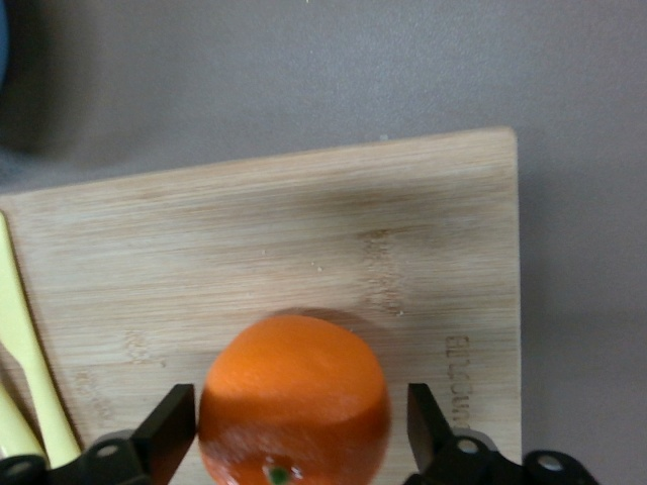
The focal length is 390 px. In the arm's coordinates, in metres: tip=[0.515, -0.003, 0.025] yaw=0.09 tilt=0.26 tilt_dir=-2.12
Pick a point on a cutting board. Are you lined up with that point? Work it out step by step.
Cutting board: pixel (387, 239)
Going straight down, the gripper lands at: (302, 394)
Offset right in the picture ≈ 0.034 m
Offset up in the picture ≈ 0.063 m
Picture right, in the arm's axes = (cos(yaw), sin(yaw)) = (cos(0.09), sin(0.09)) = (0.996, 0.090)
Picture up, in the arm's axes = (-sin(yaw), cos(yaw)) = (-0.090, 0.996)
Move = offset right · picture right + offset up · picture up = 0.034 · (0.996, 0.090) + 0.063 · (-0.090, 0.996) = (0.028, 0.066) m
Target = tip + move = (0.515, -0.003) + (0.028, 0.066) = (0.543, 0.063) m
Distance to move = √(0.028² + 0.066²) = 0.072 m
Lined up (within 0.02 m)? 0.072 ≥ 0.02, so no
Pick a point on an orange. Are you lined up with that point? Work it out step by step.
Orange: pixel (295, 409)
Going straight down, the gripper lands at: (302, 394)
Offset right in the picture ≈ 0.006 m
Offset up in the picture ≈ 0.021 m (measured in the arm's xy plane; from this camera angle, the point appears below the landing spot)
Picture right, in the arm's axes = (cos(yaw), sin(yaw)) = (cos(0.09), sin(0.09)) = (0.996, 0.090)
Picture up, in the arm's axes = (-sin(yaw), cos(yaw)) = (-0.090, 0.996)
Move = offset right · picture right + offset up · picture up = 0.006 · (0.996, 0.090) + 0.021 · (-0.090, 0.996) = (0.004, 0.021) m
Target = tip + move = (0.515, -0.003) + (0.004, 0.021) = (0.519, 0.018) m
Distance to move = √(0.004² + 0.021²) = 0.021 m
Lined up (within 0.02 m)? 0.021 ≥ 0.02, so no
